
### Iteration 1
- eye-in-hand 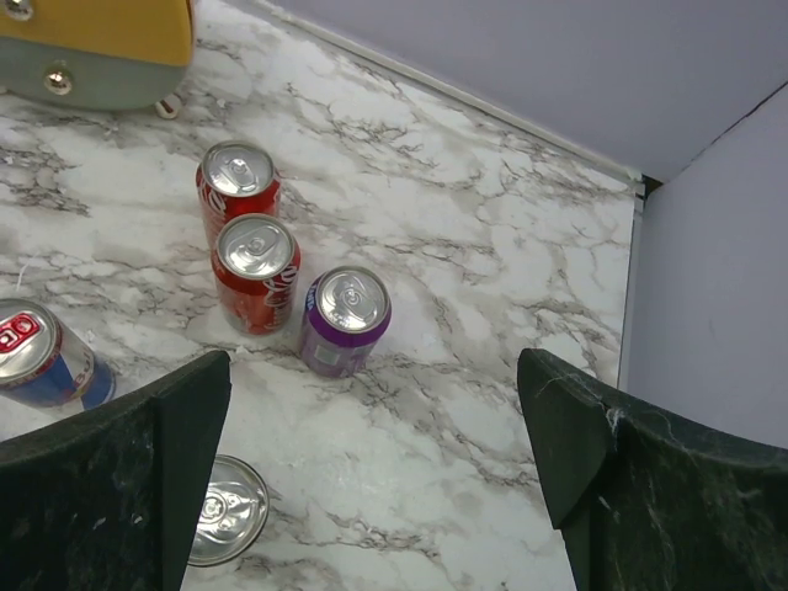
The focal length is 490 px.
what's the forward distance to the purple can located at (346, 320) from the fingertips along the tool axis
128 millimetres.

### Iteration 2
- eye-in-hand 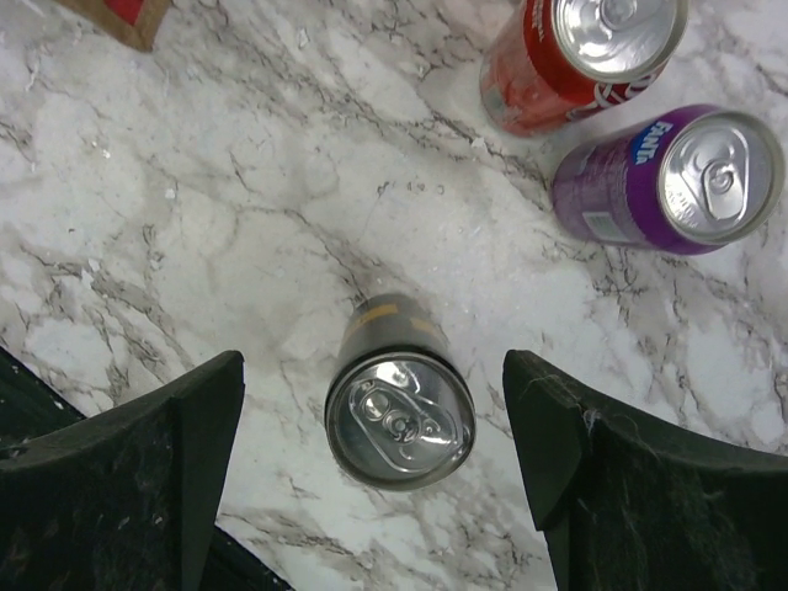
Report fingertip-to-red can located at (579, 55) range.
141 millimetres.
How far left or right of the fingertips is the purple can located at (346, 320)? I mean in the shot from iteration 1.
Left by 27 millimetres.
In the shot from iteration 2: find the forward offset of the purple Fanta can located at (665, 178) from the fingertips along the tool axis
81 millimetres.
